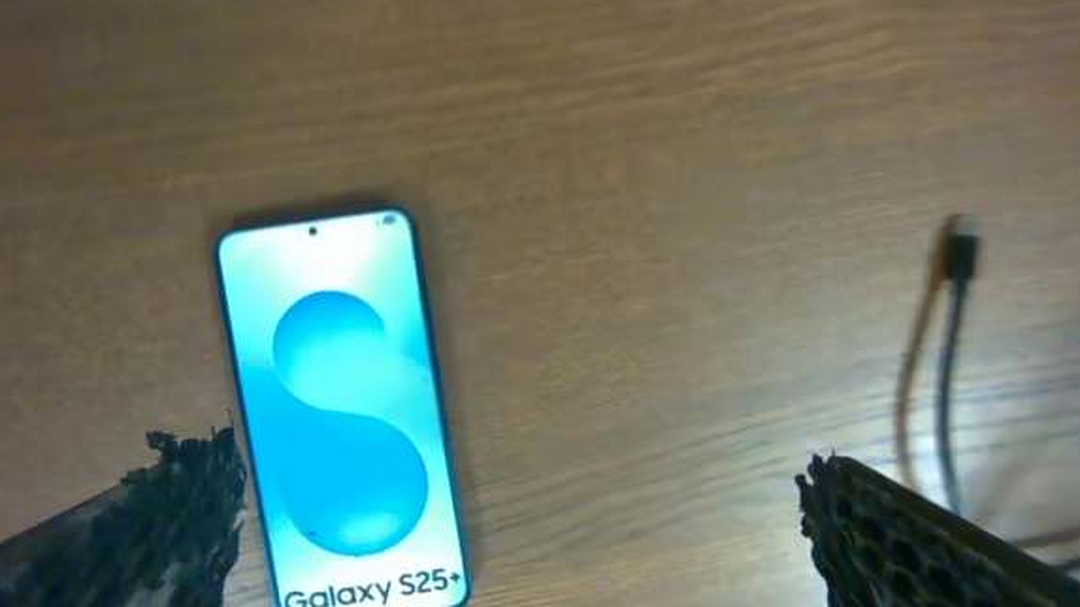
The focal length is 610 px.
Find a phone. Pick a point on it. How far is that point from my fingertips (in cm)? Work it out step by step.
Where the fingertips would meet: pixel (530, 485), depth ≈ 9.5 cm
Phone: pixel (323, 287), depth ≈ 23.2 cm
Ahead = object depth - fingertip depth = 23.2 - 9.5 = 13.7 cm
Right of the fingertips ≈ -8.0 cm
Down from the fingertips ≈ -2.7 cm
Total distance = sqrt(ahead^2 + right^2 + down^2) = sqrt(13.7^2 + (-8.0)^2 + (-2.7)^2) = 16.1 cm
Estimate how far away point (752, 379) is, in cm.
25.3
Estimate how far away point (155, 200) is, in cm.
23.5
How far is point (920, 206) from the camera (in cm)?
25.5
